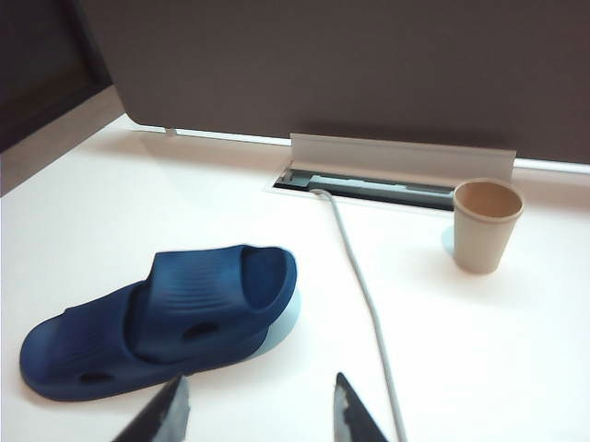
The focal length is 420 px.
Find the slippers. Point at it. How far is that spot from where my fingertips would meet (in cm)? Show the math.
Where the fingertips would meet: pixel (261, 382), depth ≈ 9.6 cm
Slippers: pixel (166, 312), depth ≈ 40.6 cm
Forward = object depth - fingertip depth = 40.6 - 9.6 = 31.0 cm
Right of the fingertips ≈ -12.0 cm
Down from the fingertips ≈ 5.3 cm
Total distance = √(forward² + right² + down²) = √(31.0² + (-12.0)² + 5.3²) = 33.7 cm
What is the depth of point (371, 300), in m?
0.51
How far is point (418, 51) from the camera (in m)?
0.61
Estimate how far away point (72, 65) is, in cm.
323.9
